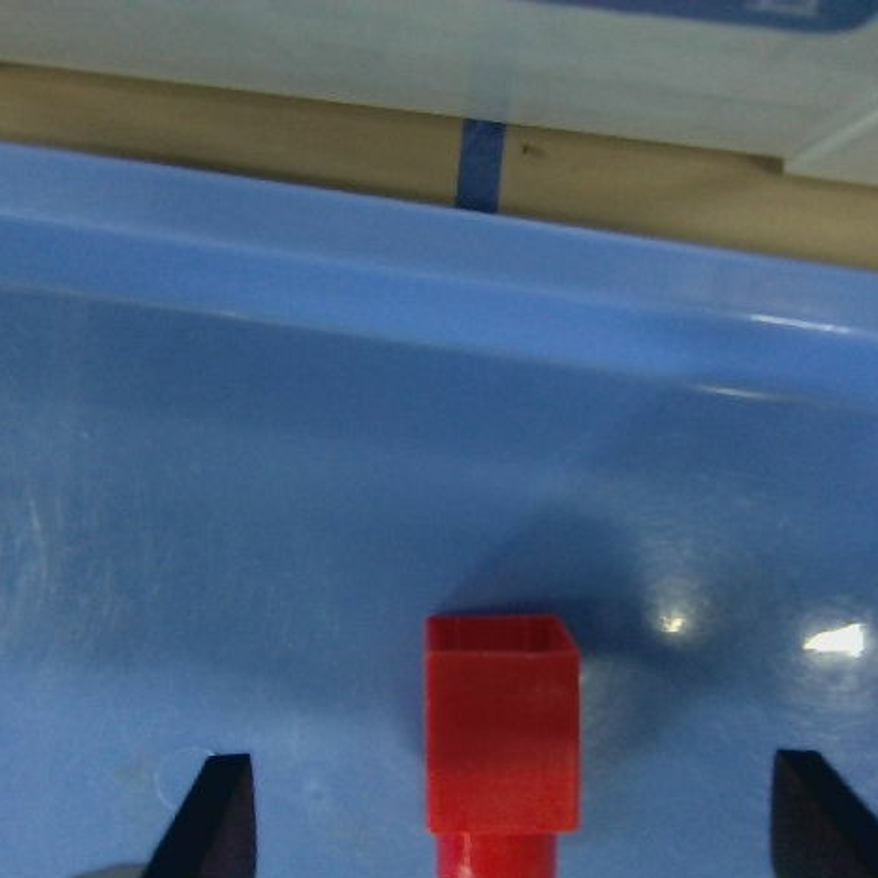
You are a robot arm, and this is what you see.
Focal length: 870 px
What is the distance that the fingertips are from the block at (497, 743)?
Roughly 1.2 cm.
